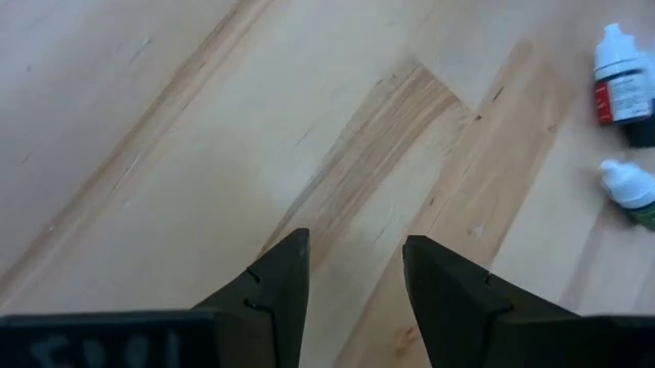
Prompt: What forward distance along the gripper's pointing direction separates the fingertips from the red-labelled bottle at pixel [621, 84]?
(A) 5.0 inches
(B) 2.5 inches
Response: B

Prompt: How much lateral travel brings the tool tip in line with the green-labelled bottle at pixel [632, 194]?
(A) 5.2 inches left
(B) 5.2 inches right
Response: B

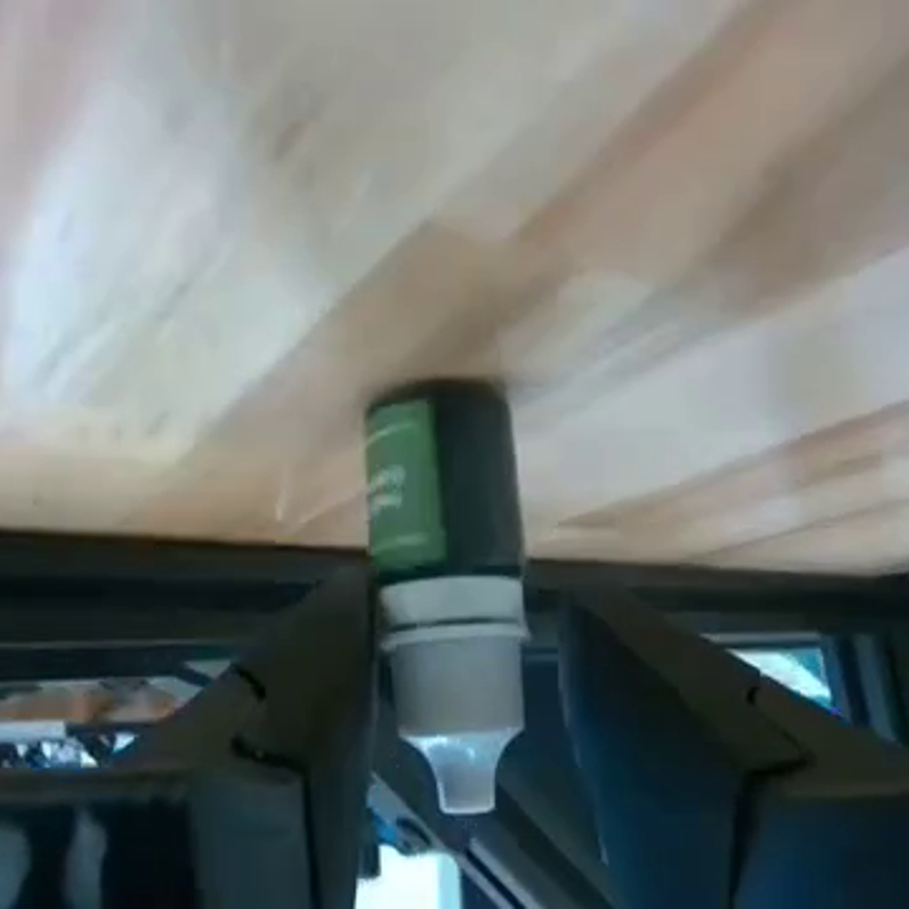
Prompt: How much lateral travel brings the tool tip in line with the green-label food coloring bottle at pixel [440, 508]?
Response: 0.2 inches left.

